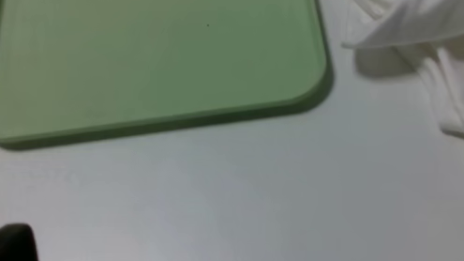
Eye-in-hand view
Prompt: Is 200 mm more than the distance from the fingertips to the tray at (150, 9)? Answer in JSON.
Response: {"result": false}

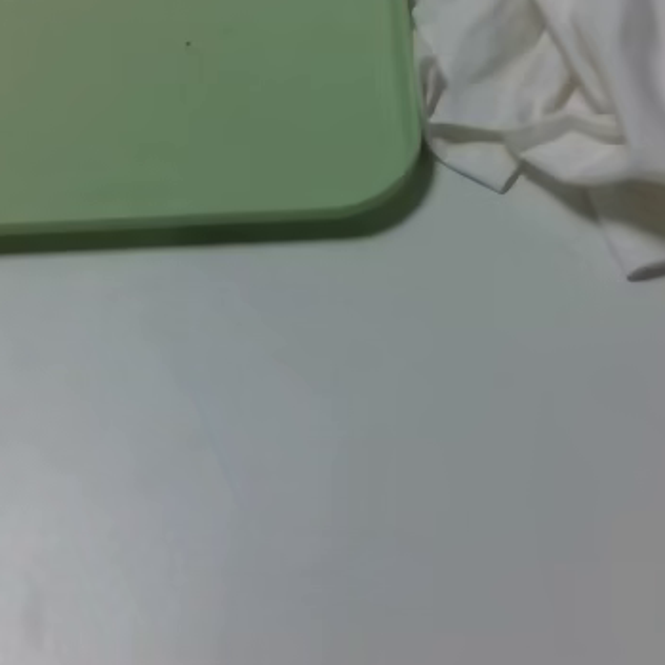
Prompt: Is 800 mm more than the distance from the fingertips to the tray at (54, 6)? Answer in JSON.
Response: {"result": true}

